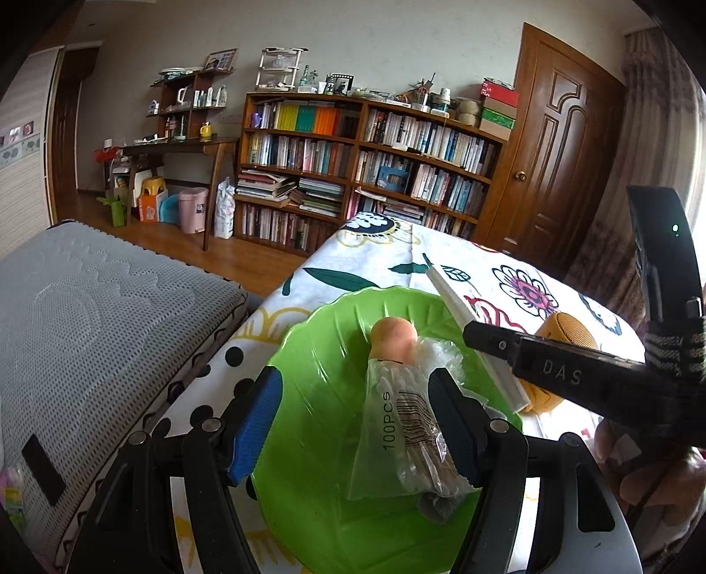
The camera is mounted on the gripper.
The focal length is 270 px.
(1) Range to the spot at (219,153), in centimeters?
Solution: 139.7 centimeters
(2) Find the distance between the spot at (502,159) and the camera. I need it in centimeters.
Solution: 121.2 centimeters
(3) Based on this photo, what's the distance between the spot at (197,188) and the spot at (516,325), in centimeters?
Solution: 228.5 centimeters
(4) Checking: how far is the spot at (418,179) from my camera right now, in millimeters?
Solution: 1419 millimeters
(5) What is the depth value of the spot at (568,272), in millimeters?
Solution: 1406 millimeters
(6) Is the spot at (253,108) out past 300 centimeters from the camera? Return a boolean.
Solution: False
